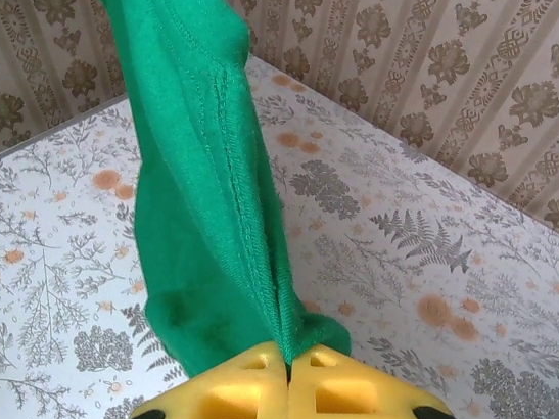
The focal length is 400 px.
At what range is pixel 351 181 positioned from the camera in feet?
2.158

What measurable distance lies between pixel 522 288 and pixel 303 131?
16.88 inches

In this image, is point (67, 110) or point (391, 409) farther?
point (67, 110)

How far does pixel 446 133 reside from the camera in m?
0.694

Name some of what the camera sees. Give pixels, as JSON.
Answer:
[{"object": "t-shirt", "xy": [207, 221]}]

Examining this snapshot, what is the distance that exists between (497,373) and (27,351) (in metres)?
0.548

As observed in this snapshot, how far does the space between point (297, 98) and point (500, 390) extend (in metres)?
0.583

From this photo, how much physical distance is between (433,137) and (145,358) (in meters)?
0.586

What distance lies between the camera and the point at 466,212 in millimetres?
642

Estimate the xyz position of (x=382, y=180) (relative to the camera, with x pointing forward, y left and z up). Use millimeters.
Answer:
(668, -173, 49)

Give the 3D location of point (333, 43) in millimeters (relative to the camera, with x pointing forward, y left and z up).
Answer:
(741, -101, 309)

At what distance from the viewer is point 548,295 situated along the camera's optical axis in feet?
1.829

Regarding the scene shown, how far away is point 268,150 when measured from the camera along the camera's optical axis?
2.235 ft

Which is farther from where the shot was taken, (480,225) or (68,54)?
(68,54)

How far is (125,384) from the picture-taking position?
428mm

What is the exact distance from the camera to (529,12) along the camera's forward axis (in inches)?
20.49

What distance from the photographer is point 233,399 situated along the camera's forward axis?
0.072 m

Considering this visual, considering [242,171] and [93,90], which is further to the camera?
[93,90]
